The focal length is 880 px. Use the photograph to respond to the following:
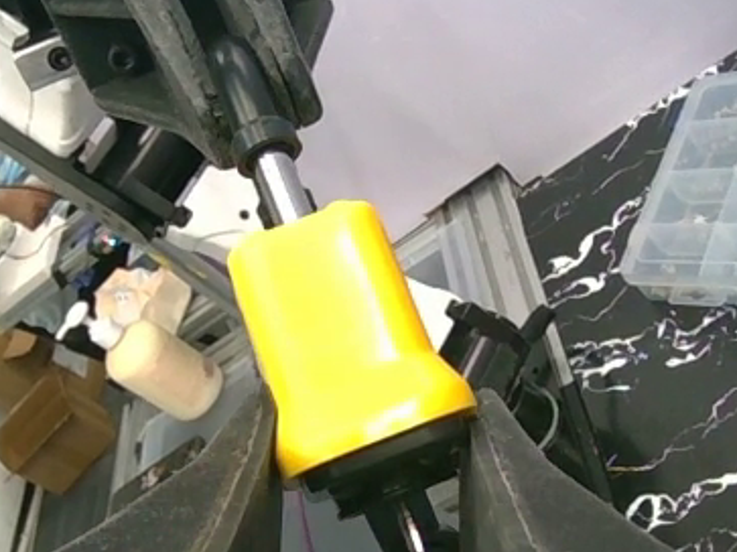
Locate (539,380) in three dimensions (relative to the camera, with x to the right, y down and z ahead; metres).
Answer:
(0.136, 0.083, 0.697)

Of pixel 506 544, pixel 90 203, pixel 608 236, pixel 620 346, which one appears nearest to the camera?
pixel 506 544

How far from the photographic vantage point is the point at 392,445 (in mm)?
113

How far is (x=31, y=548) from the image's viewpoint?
253.4cm

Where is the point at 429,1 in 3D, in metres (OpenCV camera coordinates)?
(0.055, -0.244, 0.784)

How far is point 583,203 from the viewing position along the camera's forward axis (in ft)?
2.65

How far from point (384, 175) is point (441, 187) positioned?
0.06 metres

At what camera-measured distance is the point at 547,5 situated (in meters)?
0.79

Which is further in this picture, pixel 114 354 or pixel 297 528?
pixel 114 354

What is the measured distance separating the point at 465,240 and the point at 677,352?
0.946 ft

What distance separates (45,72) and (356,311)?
13.8 centimetres

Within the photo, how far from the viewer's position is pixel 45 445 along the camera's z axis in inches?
101.49

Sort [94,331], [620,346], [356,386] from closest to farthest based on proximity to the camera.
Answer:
[356,386], [620,346], [94,331]

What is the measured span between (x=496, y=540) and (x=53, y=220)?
1536 mm

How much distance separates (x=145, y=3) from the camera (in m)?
0.15

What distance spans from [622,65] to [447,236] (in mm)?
237

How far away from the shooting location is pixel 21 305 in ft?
4.80

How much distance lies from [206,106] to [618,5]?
0.73 metres

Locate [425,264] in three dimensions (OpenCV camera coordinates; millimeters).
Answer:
(59, -11, 910)

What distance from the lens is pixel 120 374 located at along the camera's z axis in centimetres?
96.2

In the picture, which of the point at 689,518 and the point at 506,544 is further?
the point at 689,518

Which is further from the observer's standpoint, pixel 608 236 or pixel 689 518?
pixel 608 236

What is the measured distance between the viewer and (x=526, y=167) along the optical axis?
0.90m
